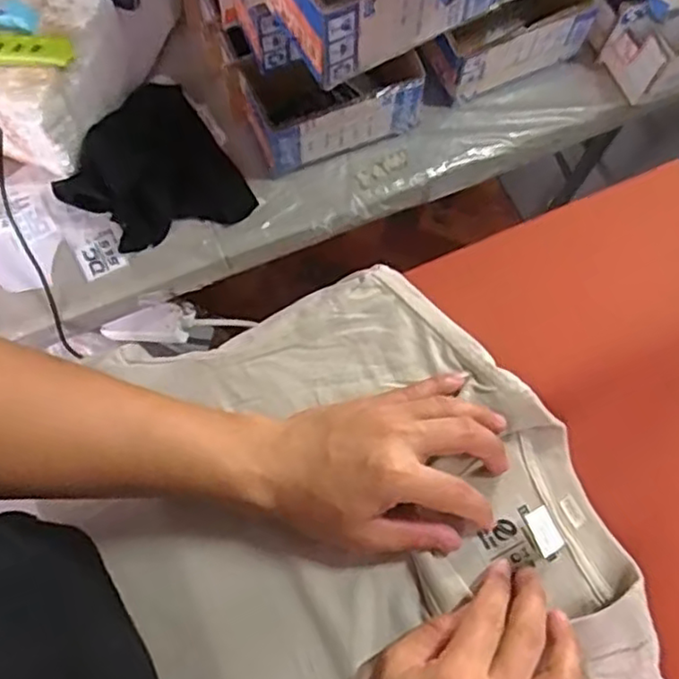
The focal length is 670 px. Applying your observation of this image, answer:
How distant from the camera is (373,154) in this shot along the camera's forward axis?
2.200 ft

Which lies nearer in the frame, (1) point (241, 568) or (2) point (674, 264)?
(1) point (241, 568)

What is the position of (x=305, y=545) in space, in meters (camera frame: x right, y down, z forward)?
(-0.021, 0.129, 0.418)

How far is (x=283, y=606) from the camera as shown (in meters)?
0.411

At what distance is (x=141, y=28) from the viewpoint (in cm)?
65.2

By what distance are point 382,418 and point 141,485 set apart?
5.59 inches

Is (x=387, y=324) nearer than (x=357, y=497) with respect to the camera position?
No

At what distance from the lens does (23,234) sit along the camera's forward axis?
62.5 cm

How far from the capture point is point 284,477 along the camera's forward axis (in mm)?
382

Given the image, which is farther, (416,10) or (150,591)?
(416,10)

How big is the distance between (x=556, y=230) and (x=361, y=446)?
22.6 cm

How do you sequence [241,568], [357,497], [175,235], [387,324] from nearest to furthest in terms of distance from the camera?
[357,497]
[241,568]
[387,324]
[175,235]

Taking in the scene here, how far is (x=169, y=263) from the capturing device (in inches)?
24.49

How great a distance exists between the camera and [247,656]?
0.407 m

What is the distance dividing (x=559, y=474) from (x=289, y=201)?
36.1cm

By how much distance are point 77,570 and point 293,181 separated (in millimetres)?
416

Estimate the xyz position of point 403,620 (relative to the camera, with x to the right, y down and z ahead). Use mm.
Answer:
(39, 171, 407)

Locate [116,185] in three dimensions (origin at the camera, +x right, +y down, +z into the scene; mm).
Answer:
(-198, -137, 594)

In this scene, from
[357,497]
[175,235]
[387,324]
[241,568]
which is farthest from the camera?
[175,235]

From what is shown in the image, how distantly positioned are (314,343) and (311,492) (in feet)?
0.382

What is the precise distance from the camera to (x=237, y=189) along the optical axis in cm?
63.6

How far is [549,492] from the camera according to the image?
0.434 m
